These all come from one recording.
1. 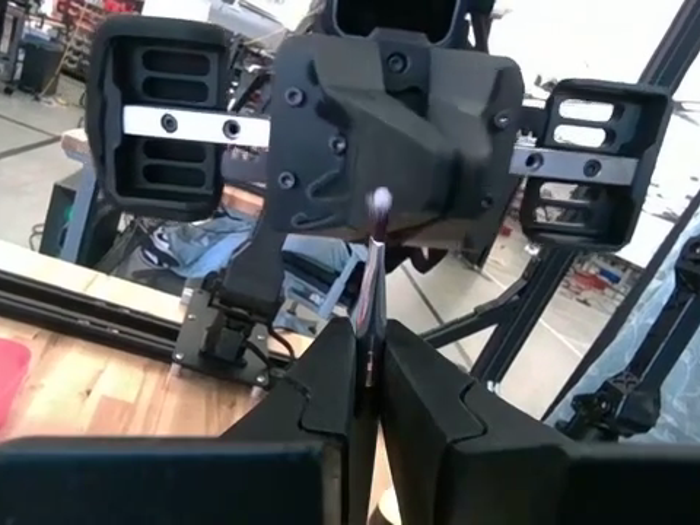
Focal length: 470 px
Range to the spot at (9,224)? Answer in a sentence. The spot at (9,224) has a depth from the camera of 100.1 in.
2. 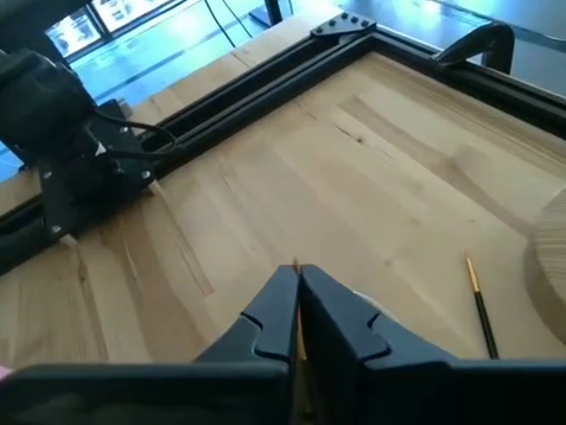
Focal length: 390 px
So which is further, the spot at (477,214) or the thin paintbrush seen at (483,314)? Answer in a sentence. From the camera's viewpoint, the farther of the spot at (477,214) and the thin paintbrush seen at (483,314) is the spot at (477,214).
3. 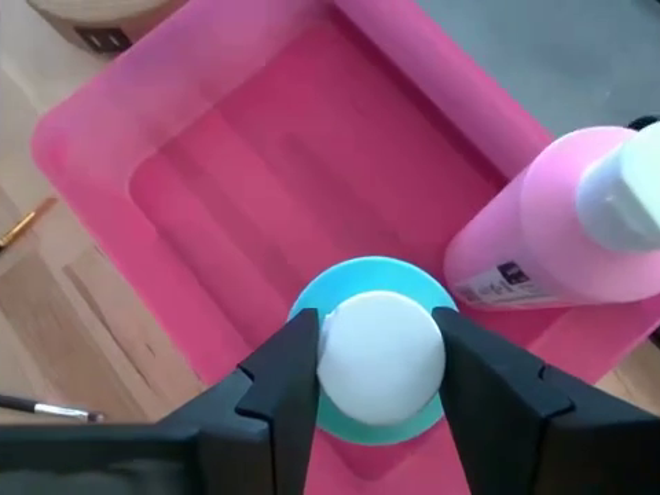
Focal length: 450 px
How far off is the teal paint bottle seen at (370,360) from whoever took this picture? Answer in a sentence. The scene depth at the teal paint bottle seen at (370,360) is 3.5 in.
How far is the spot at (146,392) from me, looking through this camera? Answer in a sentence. The estimated depth of the spot at (146,392) from the camera is 9.9 in.
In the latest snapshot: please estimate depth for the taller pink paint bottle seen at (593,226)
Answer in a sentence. The image puts the taller pink paint bottle seen at (593,226) at a depth of 4.2 in.
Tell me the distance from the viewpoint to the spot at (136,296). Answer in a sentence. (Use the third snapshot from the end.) The estimated depth of the spot at (136,296) from the camera is 27.6 in.
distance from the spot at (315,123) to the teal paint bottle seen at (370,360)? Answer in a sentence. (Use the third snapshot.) The direct distance between the spot at (315,123) and the teal paint bottle seen at (370,360) works out to 7.9 in.
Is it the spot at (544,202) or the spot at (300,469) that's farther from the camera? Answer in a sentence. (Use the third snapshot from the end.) Of the two, the spot at (544,202) and the spot at (300,469), the farther is the spot at (544,202).
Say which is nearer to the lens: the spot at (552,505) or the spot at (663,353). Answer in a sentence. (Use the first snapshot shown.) Looking at the spot at (552,505) and the spot at (663,353), what sits nearer the lens is the spot at (552,505).
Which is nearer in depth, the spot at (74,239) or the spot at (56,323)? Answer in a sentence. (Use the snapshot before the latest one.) Depth-wise, of the spot at (74,239) and the spot at (56,323), the nearer is the spot at (56,323).
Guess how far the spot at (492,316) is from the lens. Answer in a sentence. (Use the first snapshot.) The distance between the lens and the spot at (492,316) is 26.4 in.
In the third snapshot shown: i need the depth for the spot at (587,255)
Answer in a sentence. Relative to the camera, the spot at (587,255) sits at a depth of 4.4 in.
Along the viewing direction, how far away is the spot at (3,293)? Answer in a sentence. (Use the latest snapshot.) The distance between the camera and the spot at (3,293) comes out to 10.3 in.
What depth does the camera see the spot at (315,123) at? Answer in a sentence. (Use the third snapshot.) Relative to the camera, the spot at (315,123) sits at a depth of 10.4 in.
